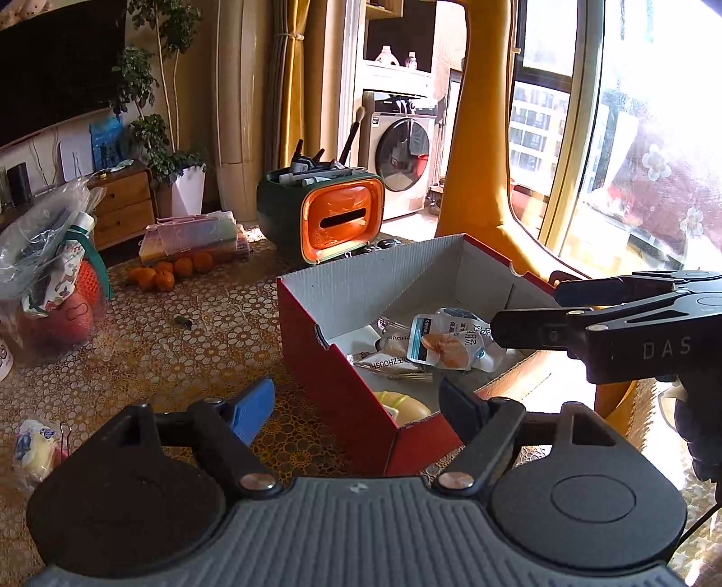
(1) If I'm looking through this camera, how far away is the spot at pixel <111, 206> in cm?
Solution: approx. 125.9cm
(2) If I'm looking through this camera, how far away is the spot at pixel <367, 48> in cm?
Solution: approx. 190.6cm
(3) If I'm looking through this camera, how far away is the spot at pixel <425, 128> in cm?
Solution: approx. 200.3cm
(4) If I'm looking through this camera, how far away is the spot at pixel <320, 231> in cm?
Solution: approx. 53.2cm
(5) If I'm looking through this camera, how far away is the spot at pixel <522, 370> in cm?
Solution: approx. 26.5cm
